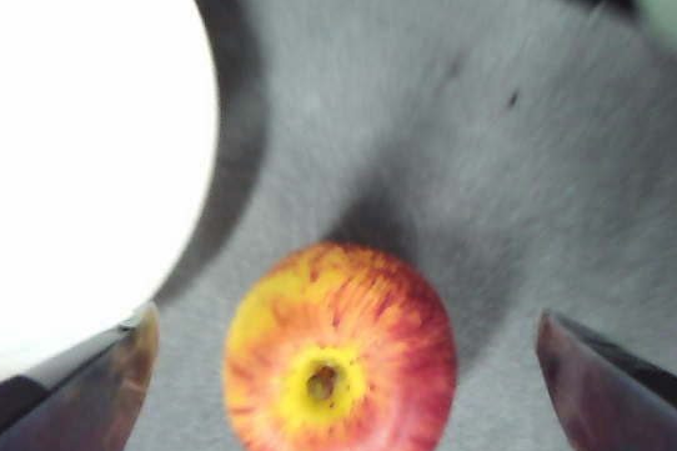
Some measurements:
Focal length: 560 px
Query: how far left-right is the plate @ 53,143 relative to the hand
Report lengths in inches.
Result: 4.5 in to the left.
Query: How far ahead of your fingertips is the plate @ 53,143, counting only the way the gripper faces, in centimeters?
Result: About 10.0 cm.
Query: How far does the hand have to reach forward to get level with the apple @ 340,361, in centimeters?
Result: About 1.2 cm.
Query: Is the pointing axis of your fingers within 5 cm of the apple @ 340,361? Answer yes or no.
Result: Yes.
